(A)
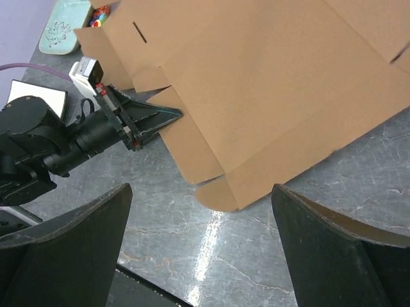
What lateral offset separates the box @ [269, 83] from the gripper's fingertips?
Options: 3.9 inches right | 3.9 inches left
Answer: 3.9 inches right
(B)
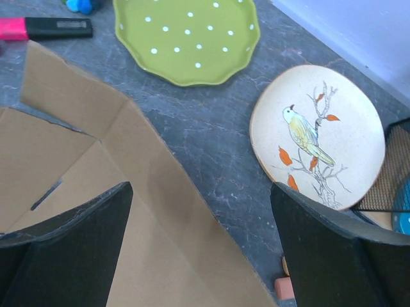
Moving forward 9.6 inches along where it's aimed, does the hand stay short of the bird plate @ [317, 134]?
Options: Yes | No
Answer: No
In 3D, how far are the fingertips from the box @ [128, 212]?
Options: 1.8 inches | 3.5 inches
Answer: 1.8 inches
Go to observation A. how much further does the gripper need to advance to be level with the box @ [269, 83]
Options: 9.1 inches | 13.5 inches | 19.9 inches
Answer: 9.1 inches
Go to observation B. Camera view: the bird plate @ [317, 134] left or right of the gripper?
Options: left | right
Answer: right
